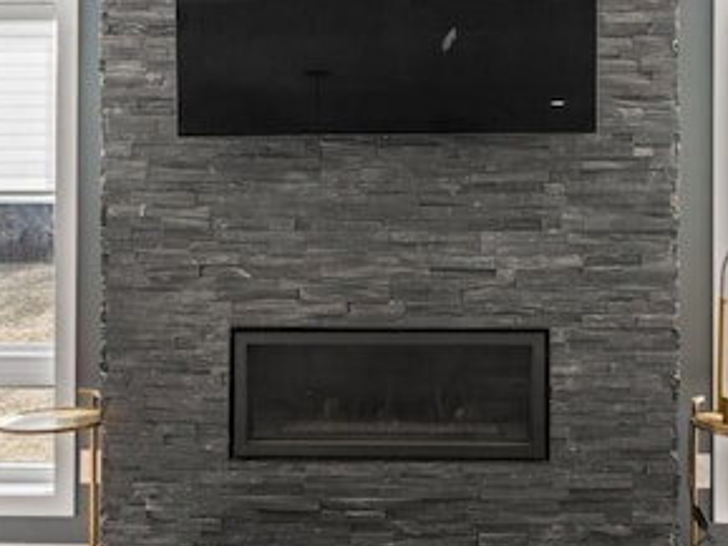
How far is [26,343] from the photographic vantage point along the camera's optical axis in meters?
3.66

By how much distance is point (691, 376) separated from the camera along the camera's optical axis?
11.3ft

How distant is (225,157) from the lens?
124 inches

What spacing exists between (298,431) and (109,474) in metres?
0.63

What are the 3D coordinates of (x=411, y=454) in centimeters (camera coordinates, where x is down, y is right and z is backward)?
(58, 15, -315)

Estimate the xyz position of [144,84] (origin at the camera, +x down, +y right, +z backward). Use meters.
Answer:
(-0.61, -0.70, -3.16)

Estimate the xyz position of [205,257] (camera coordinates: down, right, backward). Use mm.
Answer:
(-49, -505, -3160)

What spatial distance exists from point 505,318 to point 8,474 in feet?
6.44

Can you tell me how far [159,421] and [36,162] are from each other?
42.8 inches

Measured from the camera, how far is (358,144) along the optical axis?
313 centimetres

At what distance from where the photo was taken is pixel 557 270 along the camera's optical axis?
122 inches

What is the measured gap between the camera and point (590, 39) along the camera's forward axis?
302cm

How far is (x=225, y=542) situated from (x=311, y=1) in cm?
173

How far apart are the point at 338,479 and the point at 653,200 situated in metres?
1.33

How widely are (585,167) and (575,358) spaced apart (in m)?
0.61

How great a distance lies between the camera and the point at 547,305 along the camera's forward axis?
122 inches

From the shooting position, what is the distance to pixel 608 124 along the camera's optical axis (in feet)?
10.1

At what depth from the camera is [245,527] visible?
318 centimetres
